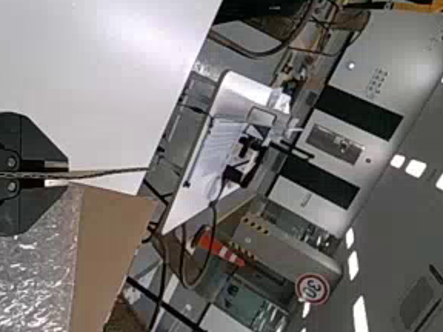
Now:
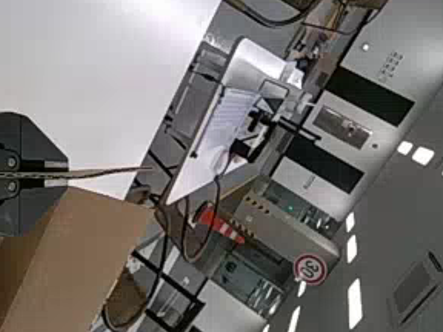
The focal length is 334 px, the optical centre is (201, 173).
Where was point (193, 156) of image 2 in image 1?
[186, 185]
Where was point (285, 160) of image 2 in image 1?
[280, 179]
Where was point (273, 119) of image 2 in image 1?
[262, 144]
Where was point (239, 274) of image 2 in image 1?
[241, 297]
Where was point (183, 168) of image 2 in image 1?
[177, 197]
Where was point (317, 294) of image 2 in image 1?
[322, 314]
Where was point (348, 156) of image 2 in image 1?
[342, 171]
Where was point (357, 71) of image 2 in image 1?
[345, 89]
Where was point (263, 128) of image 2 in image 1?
[254, 153]
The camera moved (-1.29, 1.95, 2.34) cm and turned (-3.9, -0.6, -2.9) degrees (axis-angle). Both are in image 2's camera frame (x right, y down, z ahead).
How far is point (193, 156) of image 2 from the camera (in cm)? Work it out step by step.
Same point in image 1: (186, 185)
Lens distortion: small
Without the rotation = (186, 185) rotated by (3.9, 0.6, 2.9) degrees = (189, 162)
Disparity in y = 162 - 156 = 6 px, too small to triangulate
Depth by eye ≈ 108.0 cm
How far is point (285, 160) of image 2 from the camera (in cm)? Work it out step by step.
Same point in image 1: (280, 179)
Lens distortion: small
Without the rotation = (280, 179) rotated by (3.9, 0.6, 2.9) degrees = (284, 160)
Disparity in x = 284 - 285 = -1 px, too small to triangulate
Depth by eye ≈ 958.6 cm
